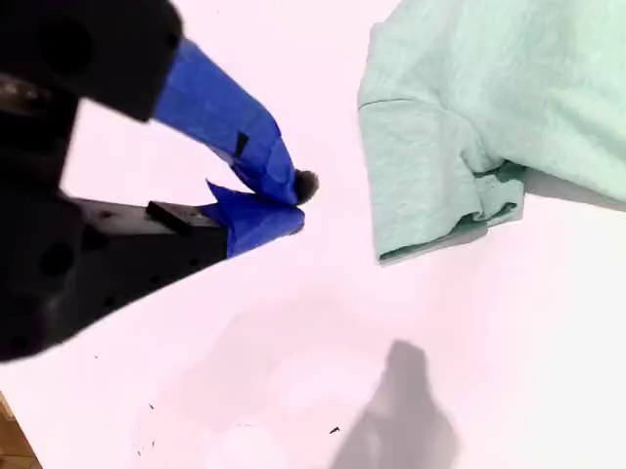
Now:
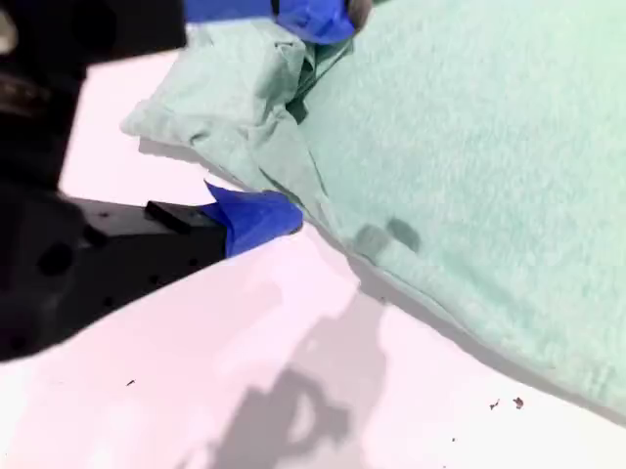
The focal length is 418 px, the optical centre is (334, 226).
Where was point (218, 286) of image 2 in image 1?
[434, 306]
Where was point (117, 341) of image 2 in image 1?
[314, 368]
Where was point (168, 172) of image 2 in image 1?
[339, 178]
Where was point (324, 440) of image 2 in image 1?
out of view
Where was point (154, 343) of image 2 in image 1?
[360, 373]
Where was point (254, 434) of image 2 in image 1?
out of view
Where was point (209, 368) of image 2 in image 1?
[445, 409]
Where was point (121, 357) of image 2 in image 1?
[323, 387]
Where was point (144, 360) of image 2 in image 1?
[352, 392]
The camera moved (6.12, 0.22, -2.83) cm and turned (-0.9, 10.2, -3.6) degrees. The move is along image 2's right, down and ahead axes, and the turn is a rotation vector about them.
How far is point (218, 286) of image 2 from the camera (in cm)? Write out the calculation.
Match in image 1: (434, 306)
Lens distortion: too large to triangulate
Depth ≈ 19.7 cm
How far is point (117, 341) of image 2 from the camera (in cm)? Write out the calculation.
Match in image 1: (314, 368)
Lens distortion: too large to triangulate
Depth ≈ 21.3 cm
